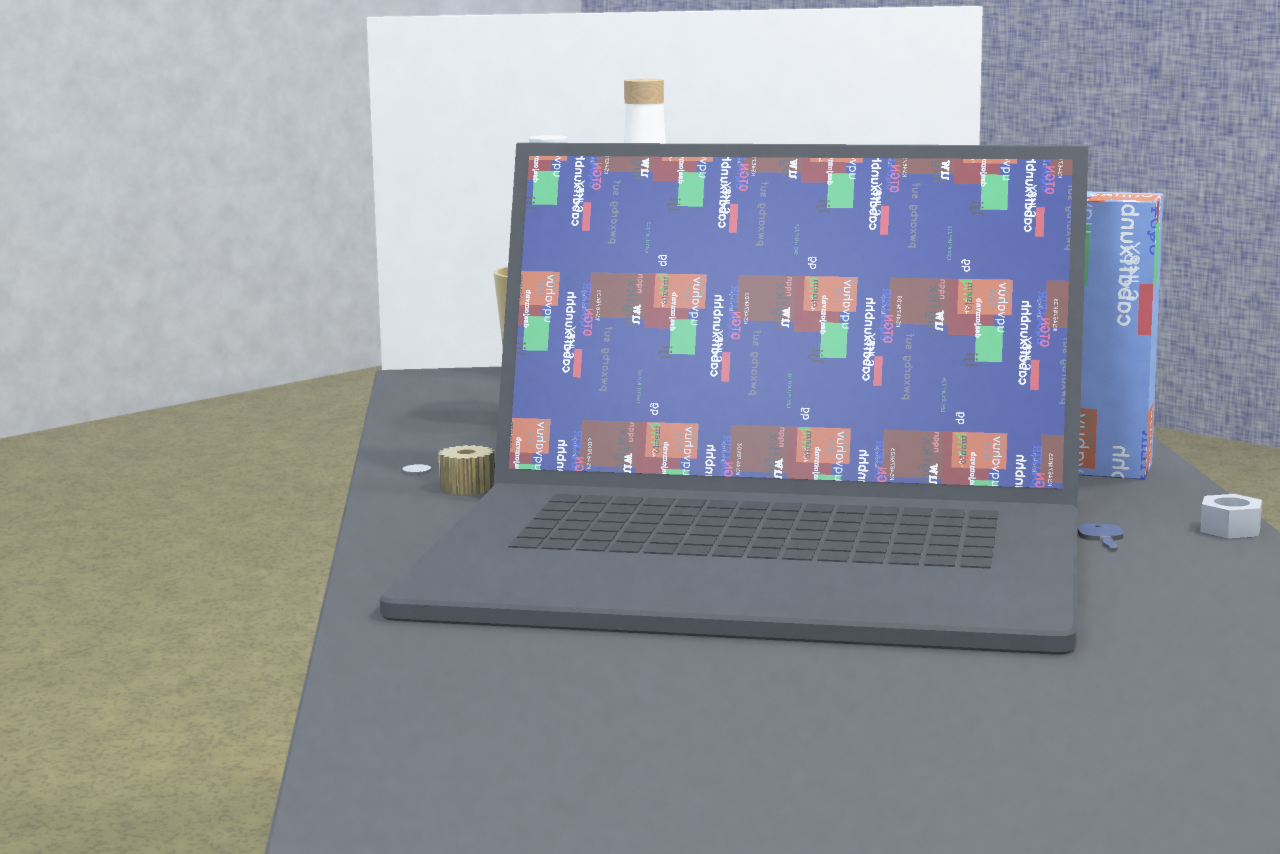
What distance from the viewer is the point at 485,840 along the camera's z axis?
2.724 feet

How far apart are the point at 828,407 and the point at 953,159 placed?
0.550 feet

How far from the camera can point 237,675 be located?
3.384 metres

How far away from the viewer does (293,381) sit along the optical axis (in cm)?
555.5

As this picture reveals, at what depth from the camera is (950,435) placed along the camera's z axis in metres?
1.264

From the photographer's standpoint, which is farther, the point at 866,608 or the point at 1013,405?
the point at 1013,405

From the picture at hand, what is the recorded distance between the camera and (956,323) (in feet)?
4.174

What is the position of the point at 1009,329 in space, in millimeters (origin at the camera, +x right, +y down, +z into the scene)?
(219, -58, 1266)

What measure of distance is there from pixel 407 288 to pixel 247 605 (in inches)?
73.23

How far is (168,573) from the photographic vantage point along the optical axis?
12.875ft

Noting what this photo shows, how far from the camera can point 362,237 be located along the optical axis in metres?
5.640

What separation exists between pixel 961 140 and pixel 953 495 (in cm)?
80.5

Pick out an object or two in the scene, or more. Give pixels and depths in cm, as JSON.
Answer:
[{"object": "gear", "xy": [466, 470], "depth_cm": 132.8}, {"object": "laptop", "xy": [783, 398], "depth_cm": 128.6}]

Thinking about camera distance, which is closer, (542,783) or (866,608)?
(542,783)

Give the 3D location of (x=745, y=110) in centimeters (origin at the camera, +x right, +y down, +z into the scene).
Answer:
(9.8, -29.3, 197.3)

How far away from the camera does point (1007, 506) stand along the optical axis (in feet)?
4.080

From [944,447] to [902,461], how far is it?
0.026 m

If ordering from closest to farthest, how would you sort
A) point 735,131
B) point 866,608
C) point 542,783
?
point 542,783 → point 866,608 → point 735,131
